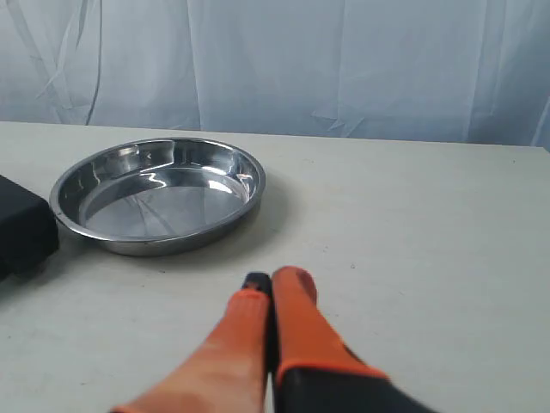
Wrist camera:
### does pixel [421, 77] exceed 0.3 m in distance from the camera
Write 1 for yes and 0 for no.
1

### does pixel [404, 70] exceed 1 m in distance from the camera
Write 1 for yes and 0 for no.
0

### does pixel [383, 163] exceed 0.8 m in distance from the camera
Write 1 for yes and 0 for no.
0

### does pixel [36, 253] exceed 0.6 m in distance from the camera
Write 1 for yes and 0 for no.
0

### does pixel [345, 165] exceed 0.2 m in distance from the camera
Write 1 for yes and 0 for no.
1

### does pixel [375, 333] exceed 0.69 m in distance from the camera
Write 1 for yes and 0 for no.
0

